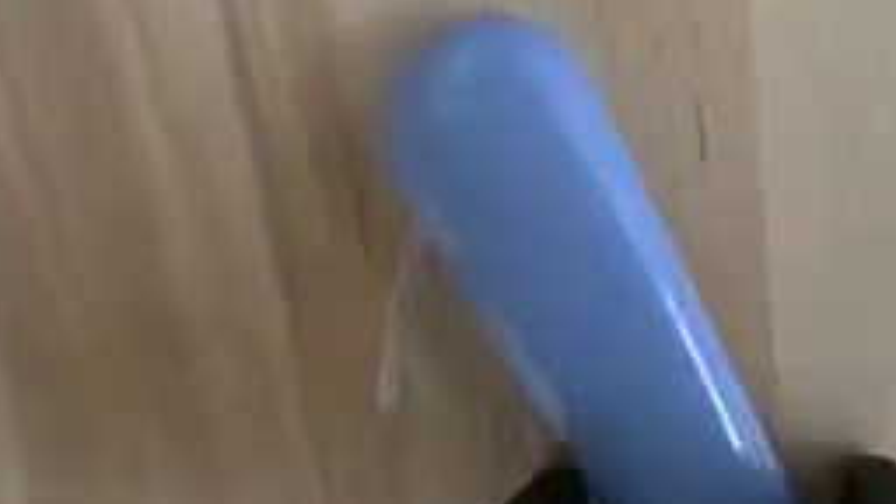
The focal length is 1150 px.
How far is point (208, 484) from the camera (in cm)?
9.6
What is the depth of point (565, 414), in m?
0.09
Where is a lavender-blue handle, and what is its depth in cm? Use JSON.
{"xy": [505, 152], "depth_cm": 8.4}
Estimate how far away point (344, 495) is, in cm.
9.7
